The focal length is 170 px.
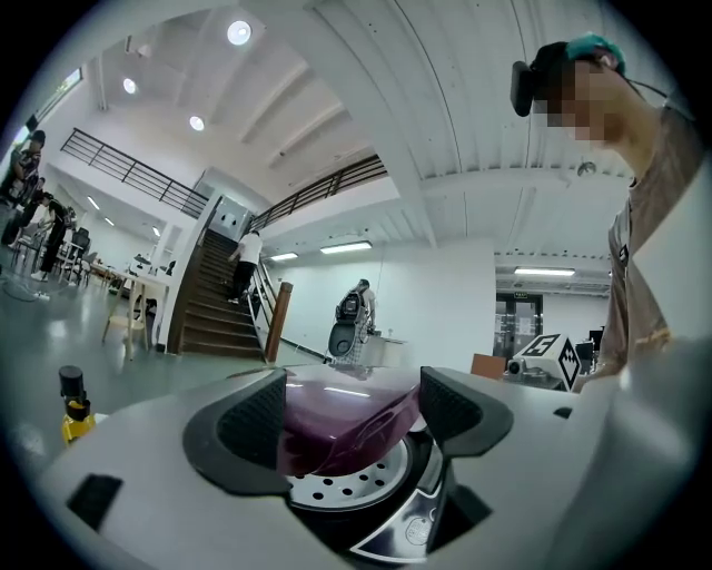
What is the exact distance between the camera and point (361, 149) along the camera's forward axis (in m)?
4.651

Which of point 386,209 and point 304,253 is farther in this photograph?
point 304,253

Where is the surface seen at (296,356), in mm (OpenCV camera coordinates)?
(-1170, 1355, 3081)

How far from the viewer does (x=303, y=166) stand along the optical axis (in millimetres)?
5612

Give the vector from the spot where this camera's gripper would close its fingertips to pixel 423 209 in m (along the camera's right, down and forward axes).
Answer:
(0.830, -1.029, 1.801)

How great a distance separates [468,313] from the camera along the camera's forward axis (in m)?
2.212

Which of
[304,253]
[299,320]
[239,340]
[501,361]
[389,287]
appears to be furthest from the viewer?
[304,253]

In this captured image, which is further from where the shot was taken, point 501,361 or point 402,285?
point 402,285

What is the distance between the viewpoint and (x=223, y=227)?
5.954 meters

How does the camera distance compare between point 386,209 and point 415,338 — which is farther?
point 415,338

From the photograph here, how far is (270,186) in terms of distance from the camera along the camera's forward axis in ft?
19.491

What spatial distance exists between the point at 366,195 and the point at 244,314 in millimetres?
2927

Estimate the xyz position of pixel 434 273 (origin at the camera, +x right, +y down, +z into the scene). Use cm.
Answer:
(130.9, -24.6, 266.3)

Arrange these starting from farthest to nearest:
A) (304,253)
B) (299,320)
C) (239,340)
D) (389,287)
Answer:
(304,253), (299,320), (389,287), (239,340)

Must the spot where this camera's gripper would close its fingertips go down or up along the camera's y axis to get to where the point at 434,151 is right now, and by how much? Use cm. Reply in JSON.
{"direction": "up", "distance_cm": 143.9}

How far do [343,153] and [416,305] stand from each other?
5.578 m

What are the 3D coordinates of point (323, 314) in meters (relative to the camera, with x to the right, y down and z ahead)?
(-0.739, 0.598, 3.720)

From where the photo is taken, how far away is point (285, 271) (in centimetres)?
508.1

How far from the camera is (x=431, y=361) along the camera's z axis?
90.81 inches

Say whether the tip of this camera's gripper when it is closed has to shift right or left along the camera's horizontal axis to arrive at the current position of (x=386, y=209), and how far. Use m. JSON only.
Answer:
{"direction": "right", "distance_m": 0.391}

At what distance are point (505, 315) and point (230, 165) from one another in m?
10.262

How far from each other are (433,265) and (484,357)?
64.42 inches

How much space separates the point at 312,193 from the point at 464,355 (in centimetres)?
437.5

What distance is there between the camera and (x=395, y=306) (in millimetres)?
2884

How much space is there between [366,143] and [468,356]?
6.167m

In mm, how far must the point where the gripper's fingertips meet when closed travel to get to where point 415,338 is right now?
2708

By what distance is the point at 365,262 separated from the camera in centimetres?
350.0
